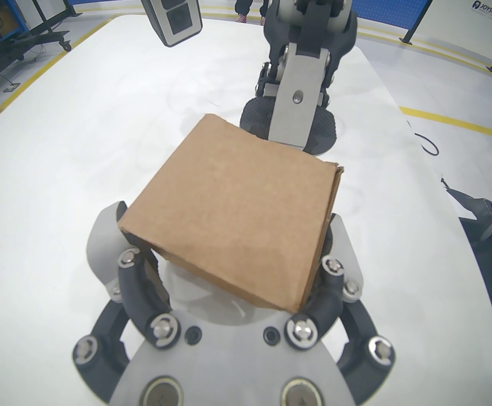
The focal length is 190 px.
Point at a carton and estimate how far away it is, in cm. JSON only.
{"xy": [234, 216], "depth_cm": 8.2}
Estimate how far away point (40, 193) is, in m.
0.168
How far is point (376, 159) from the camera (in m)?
0.225
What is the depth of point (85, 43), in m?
0.327
